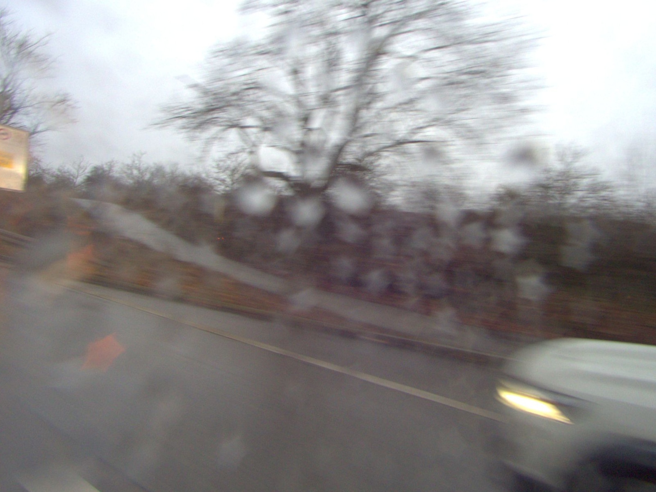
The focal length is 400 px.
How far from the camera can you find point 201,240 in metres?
17.0

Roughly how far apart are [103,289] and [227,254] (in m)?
5.64

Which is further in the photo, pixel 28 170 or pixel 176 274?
pixel 28 170

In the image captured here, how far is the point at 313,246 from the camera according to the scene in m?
14.1

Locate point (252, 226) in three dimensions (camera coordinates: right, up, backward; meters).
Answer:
(-2.92, 0.72, -16.08)

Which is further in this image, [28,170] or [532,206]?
[28,170]

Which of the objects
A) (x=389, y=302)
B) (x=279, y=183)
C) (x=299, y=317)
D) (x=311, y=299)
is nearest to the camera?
(x=299, y=317)

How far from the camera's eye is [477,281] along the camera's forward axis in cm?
1112

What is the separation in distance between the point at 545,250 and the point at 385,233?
5938 mm

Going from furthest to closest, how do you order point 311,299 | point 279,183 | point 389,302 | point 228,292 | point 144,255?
point 279,183, point 144,255, point 389,302, point 311,299, point 228,292

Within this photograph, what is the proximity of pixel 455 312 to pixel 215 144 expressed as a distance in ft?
40.0

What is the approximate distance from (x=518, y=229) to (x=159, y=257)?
10.5 metres

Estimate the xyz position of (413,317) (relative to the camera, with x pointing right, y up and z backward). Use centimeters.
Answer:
(211, -171, -985)

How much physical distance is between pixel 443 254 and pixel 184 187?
80.8 feet

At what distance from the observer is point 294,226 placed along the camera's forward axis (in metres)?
16.0

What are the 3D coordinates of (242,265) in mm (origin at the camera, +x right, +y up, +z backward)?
(-2898, -642, -14073)

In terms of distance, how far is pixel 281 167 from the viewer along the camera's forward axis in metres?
17.6

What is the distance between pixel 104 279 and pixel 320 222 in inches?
336

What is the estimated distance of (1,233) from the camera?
1449 centimetres

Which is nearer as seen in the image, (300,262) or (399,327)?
(399,327)

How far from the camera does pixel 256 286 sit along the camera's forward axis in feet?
35.4

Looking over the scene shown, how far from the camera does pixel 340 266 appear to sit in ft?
42.3

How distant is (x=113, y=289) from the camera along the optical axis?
10622 mm
